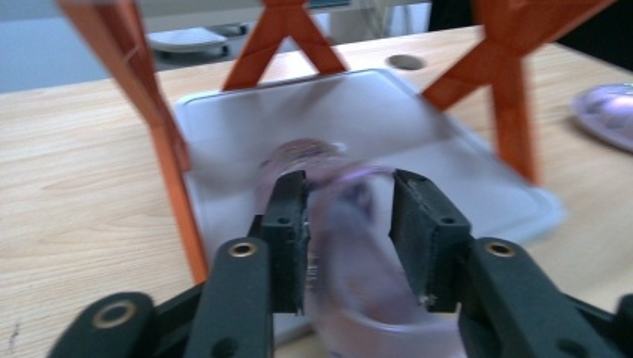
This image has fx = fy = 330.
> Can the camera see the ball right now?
No.
> Does the point at 521,170 appear deeper in the image than the point at 262,67?
No.
> What's the camera depth reading for the point at 129,212?
Roughly 22.6 centimetres.
> At which pixel can you see a lilac sandal, and how far away, in cm? Don't guess: give "not visible" if it isn't shown.
350,246, 10.8 centimetres
